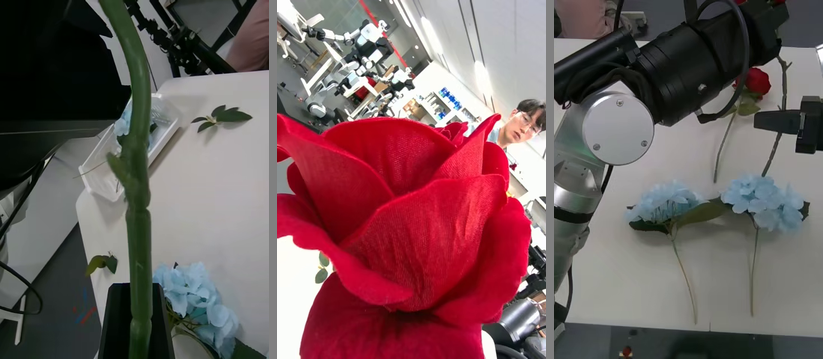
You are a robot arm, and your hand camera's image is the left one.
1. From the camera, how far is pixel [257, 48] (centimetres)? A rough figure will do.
about 112 centimeters
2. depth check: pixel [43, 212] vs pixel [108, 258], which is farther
pixel [43, 212]
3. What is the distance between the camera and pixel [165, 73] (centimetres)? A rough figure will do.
about 237 centimeters
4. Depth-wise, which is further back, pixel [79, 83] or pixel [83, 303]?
pixel [83, 303]
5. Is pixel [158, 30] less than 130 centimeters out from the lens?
yep
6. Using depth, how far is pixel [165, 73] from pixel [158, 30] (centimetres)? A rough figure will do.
about 161 centimeters
